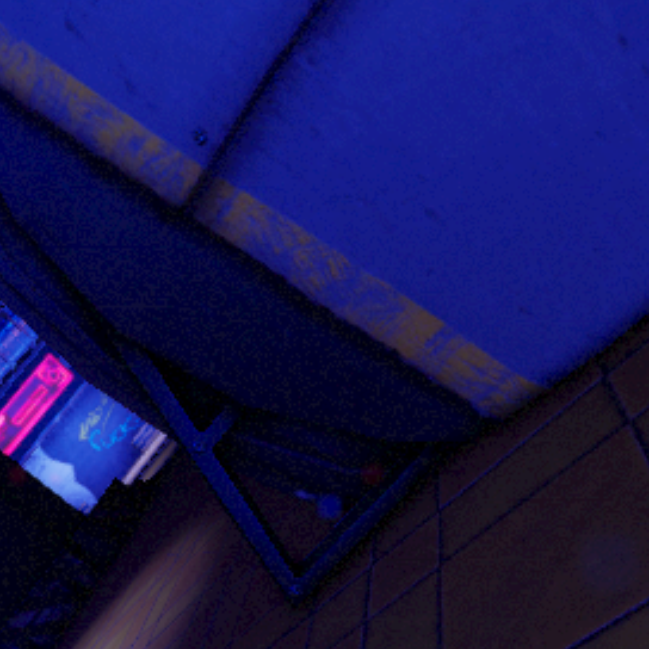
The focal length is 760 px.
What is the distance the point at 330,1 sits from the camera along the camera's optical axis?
285 centimetres

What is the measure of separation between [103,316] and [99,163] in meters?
0.79

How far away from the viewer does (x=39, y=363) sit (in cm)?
3542

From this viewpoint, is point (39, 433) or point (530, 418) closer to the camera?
point (530, 418)

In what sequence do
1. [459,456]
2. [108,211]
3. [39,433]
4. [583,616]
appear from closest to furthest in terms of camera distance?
[583,616] → [108,211] → [459,456] → [39,433]

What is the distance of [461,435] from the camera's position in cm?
394

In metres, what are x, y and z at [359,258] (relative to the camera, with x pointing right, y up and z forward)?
(0.11, 0.23, 3.22)

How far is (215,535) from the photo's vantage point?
24.0ft

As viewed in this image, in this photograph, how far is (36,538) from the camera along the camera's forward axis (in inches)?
601

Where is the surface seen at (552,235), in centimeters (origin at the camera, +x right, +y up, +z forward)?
(81, 29, 319)

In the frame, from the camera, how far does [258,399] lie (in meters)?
3.85

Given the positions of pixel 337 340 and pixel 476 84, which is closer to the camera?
pixel 476 84

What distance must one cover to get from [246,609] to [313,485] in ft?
3.44

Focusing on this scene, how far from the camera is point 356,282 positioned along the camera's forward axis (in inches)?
129

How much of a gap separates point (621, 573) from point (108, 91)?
2.50m

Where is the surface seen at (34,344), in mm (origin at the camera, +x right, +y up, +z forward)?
(-13380, -853, 33936)

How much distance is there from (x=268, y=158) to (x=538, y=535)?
169cm

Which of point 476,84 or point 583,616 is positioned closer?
point 583,616

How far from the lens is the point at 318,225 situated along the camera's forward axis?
3.17 meters

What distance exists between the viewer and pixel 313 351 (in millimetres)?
3563

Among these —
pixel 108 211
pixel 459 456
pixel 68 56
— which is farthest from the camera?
pixel 459 456

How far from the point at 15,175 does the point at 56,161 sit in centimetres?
32

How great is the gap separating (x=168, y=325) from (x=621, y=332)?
6.39 ft
